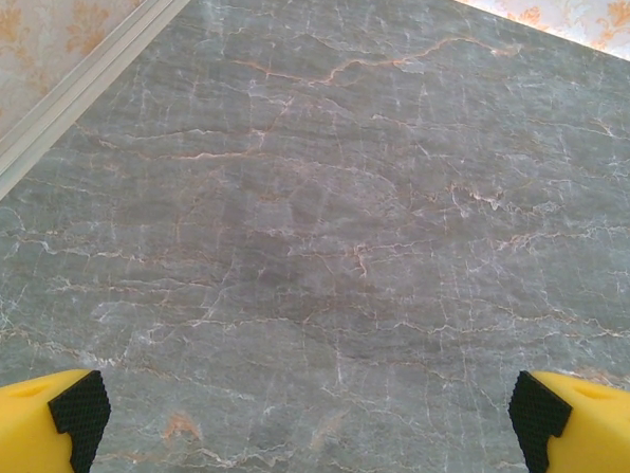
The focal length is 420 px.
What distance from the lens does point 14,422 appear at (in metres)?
0.066

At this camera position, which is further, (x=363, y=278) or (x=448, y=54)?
(x=448, y=54)

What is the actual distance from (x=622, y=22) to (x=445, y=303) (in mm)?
339

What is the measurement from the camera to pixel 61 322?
0.751 ft

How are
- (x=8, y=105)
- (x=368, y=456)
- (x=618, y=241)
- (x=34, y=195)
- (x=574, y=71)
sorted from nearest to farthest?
(x=368, y=456)
(x=34, y=195)
(x=618, y=241)
(x=8, y=105)
(x=574, y=71)

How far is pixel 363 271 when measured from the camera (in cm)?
26.4

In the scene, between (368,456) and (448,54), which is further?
(448,54)

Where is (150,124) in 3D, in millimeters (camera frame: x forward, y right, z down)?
(298, -120, -82)

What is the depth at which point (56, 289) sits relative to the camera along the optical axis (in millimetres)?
237

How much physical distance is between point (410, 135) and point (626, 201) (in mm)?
166

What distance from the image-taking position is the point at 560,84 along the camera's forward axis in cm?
36.6

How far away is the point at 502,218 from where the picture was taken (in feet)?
0.964

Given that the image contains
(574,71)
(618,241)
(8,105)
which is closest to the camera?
(618,241)

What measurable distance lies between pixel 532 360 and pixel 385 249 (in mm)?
109

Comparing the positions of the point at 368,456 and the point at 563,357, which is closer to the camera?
the point at 368,456

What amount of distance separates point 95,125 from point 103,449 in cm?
21.3

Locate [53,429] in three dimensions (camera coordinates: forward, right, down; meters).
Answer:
(0.075, -0.048, 0.036)

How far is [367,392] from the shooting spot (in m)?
0.231

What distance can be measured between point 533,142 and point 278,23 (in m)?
0.236

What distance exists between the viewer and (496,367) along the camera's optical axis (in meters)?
0.245

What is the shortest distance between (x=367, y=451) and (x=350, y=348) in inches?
2.11

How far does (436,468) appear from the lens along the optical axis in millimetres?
217

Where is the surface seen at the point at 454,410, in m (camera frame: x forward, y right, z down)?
(0.231, 0.077, 0.096)
